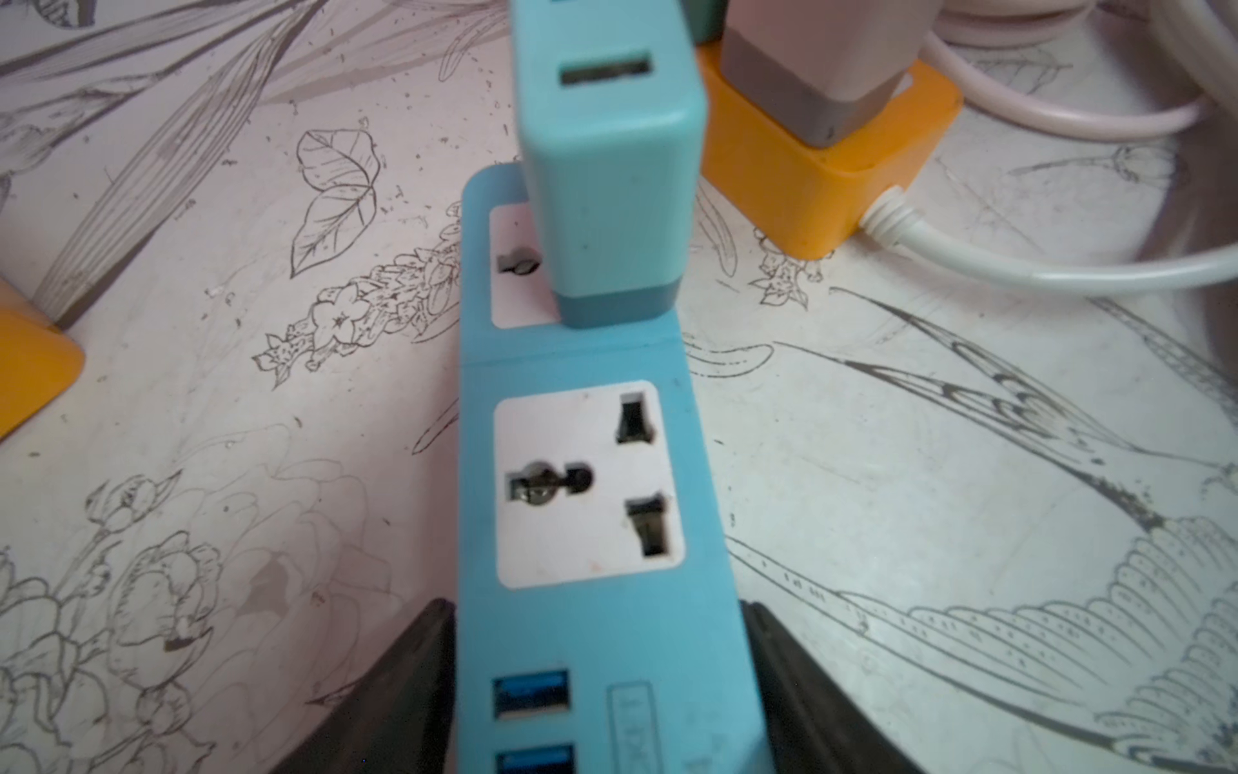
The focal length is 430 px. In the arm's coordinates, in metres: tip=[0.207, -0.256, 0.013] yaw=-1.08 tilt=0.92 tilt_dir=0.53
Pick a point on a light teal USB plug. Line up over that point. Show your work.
Light teal USB plug: at (609, 200)
Where the gripper would land: (600, 624)
Offset right in the picture ≈ 0.005 m
Offset up in the picture ≈ 0.051 m
Picture right, in the arm's axes = (cos(yaw), sin(yaw)) = (cos(-1.08), sin(-1.08)) = (0.471, -0.882)
Picture up, in the arm's axes = (-sin(yaw), cos(yaw)) = (0.882, 0.471)
Move = offset right × picture right + offset up × picture up = 0.005 × (0.471, -0.882) + 0.051 × (0.882, 0.471) = (0.047, 0.020) m
Goal = tip + move = (0.207, -0.256) + (0.047, 0.020) = (0.254, -0.236) m
Distance to move = √(0.047² + 0.020²) = 0.051 m
Already lined up (within 0.02 m)? 0.051 ≥ 0.02, so no
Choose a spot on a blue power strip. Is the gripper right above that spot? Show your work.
Blue power strip: at (590, 483)
Where the gripper would land: (600, 624)
Offset right in the picture ≈ 0.000 m
Offset up in the picture ≈ 0.021 m
Picture right, in the arm's axes = (cos(yaw), sin(yaw)) = (cos(-1.08), sin(-1.08)) = (0.471, -0.882)
Picture up, in the arm's axes = (-sin(yaw), cos(yaw)) = (0.882, 0.471)
Move = offset right × picture right + offset up × picture up = 0.000 × (0.471, -0.882) + 0.021 × (0.882, 0.471) = (0.019, 0.010) m
Goal = tip + move = (0.207, -0.256) + (0.019, 0.010) = (0.226, -0.246) m
Distance to move = √(0.019² + 0.010²) = 0.021 m
Lined up (within 0.02 m)? 0.021 ≥ 0.02, so no
